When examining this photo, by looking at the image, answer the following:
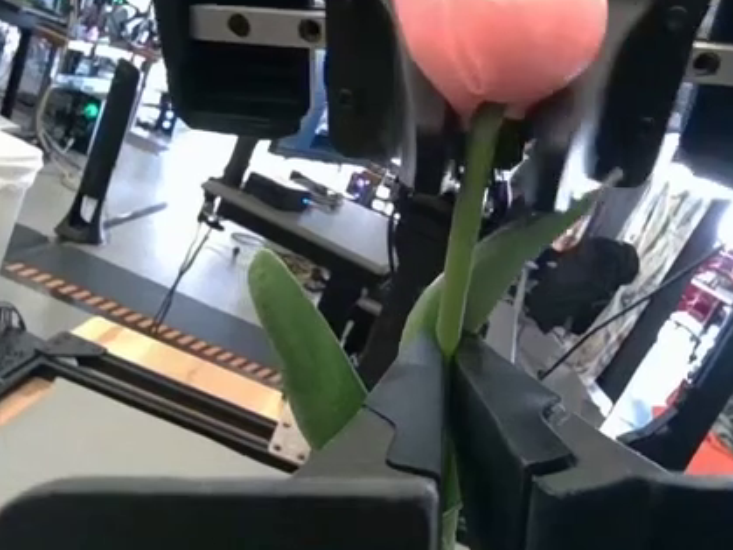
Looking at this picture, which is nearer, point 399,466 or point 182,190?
point 399,466

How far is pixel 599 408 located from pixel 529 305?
86.1 cm

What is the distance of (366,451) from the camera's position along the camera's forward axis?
0.212 feet

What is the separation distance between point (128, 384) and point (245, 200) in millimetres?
629

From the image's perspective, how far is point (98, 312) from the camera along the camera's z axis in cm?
252.1

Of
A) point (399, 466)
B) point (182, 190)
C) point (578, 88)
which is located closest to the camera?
point (399, 466)

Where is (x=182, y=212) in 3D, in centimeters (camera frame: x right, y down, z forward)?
(-136.2, -46.4, 427.1)

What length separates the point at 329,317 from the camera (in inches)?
48.31

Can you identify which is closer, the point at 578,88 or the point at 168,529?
the point at 168,529

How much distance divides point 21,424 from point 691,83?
0.65m

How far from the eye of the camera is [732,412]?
8.108ft

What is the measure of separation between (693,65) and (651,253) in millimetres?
4236

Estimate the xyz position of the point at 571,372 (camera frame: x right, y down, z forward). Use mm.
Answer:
(1536, 727, 4188)

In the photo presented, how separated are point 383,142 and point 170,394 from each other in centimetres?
66.3

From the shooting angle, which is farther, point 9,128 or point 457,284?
point 9,128

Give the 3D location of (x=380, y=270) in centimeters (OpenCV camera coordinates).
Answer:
(3.0, -0.9, 118.1)

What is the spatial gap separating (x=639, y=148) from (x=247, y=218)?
3.793ft

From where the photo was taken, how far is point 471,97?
0.09 meters

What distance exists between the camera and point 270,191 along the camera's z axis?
1.29 metres

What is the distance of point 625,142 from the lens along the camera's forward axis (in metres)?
0.13

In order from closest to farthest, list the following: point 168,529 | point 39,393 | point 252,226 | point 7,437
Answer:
point 168,529
point 7,437
point 39,393
point 252,226

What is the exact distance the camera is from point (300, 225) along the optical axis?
124.2cm

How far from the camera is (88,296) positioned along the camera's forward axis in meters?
2.60
